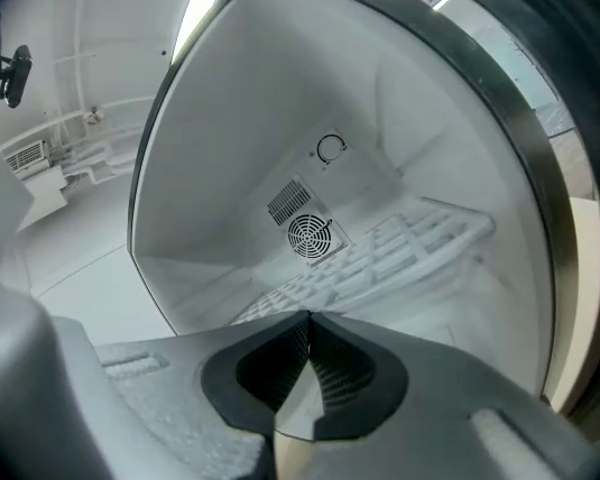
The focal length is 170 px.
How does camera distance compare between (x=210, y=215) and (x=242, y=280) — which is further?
(x=242, y=280)

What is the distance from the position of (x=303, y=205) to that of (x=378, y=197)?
0.129 meters

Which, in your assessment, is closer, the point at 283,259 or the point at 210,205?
the point at 210,205

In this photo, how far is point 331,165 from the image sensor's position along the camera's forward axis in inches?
9.98

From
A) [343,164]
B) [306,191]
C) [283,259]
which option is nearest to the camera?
[343,164]

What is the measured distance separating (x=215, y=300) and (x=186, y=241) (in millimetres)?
124

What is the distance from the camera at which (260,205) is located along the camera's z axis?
0.337 m

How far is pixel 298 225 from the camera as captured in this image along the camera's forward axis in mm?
311

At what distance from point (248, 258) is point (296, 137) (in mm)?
278

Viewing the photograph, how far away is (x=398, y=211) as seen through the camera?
23.0 centimetres

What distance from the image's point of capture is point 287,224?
32.2cm

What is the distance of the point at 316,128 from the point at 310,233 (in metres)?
0.181

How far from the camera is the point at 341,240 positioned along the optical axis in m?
0.285

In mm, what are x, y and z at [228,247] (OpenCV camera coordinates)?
(-166, 18, 382)

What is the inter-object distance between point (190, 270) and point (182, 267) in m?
0.016

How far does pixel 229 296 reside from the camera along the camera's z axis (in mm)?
335

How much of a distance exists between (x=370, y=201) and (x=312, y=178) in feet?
0.340

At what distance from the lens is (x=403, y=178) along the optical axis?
20.3 centimetres

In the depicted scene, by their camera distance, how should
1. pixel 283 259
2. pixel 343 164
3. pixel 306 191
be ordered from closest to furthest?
1. pixel 343 164
2. pixel 306 191
3. pixel 283 259

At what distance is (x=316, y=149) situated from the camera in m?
0.255

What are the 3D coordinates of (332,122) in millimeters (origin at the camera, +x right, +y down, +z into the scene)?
(48, -183, 228)

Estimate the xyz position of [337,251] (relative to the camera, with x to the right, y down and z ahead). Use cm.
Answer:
(6.5, 2.1, 29.3)

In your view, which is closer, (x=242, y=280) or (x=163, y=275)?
(x=163, y=275)
